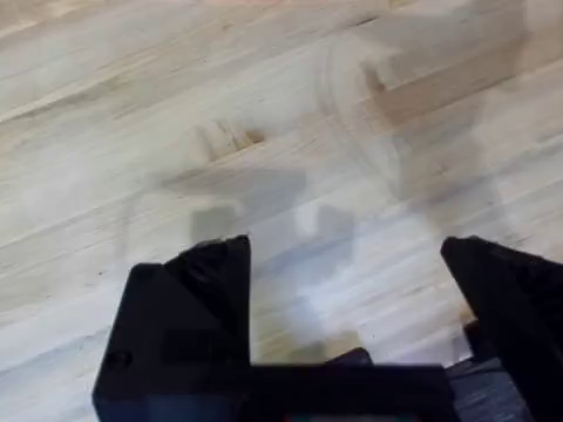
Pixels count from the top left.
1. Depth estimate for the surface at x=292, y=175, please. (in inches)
The surface at x=292, y=175 sits about 21.1 inches away.
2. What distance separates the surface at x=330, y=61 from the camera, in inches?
About 21.3 inches from the camera.
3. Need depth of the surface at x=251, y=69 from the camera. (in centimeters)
Maybe 52.8 centimeters.
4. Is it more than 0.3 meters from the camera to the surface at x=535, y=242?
yes
